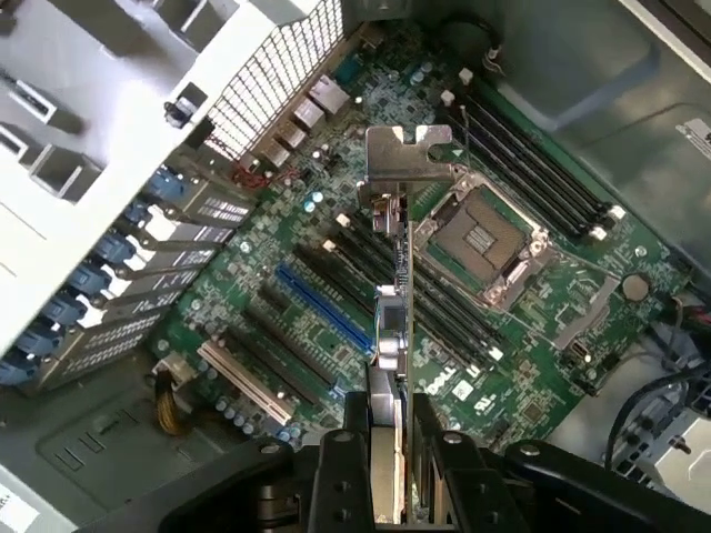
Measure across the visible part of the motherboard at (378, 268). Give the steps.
Physical span: about 28.8 cm
Edges: (271, 180), (562, 419)
Span in pixels = sqrt((562 - 271)^2 + (419 - 180)^2) = 377 px
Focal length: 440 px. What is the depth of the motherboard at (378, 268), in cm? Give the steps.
Distance from the camera = focal length * physical span / span in pixels = 440 * 28.8 / 377 = 33.6 cm
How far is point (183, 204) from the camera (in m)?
0.222
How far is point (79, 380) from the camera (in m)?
0.265
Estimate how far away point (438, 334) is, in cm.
32.6
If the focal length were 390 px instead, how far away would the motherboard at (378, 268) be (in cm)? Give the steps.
Distance from the camera = focal length * physical span / span in pixels = 390 * 28.8 / 377 = 29.8 cm
